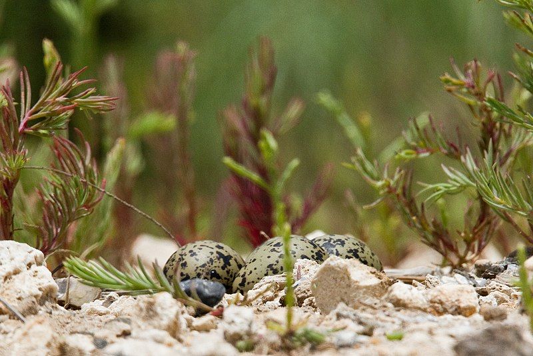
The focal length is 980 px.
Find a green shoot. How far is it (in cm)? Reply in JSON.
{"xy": [128, 279], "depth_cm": 36.6}
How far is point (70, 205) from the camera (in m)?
0.422
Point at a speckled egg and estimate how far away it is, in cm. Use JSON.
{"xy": [274, 260], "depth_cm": 40.9}
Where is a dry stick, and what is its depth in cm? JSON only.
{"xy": [106, 193], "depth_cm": 39.4}
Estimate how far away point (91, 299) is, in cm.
40.9
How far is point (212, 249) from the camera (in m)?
0.422
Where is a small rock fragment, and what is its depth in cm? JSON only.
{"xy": [346, 283], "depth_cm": 36.5}
